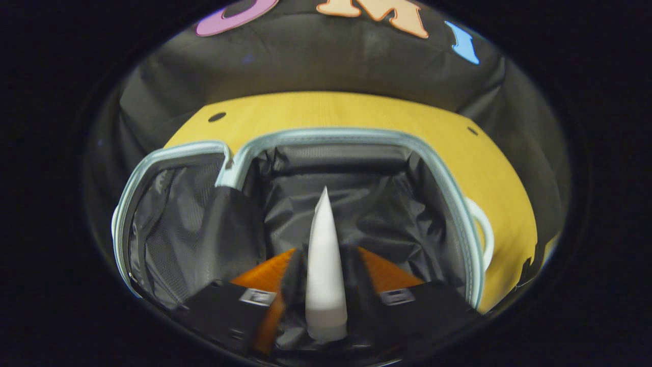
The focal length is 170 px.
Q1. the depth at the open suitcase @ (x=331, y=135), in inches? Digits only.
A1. 7.2

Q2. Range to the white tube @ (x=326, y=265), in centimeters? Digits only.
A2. 11.1

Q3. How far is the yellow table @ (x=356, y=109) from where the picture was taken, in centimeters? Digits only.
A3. 37.4

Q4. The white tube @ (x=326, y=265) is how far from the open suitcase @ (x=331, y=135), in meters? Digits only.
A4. 0.153

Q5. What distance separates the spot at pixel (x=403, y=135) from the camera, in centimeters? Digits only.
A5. 17.9

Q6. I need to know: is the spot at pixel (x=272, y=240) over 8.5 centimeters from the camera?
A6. Yes.

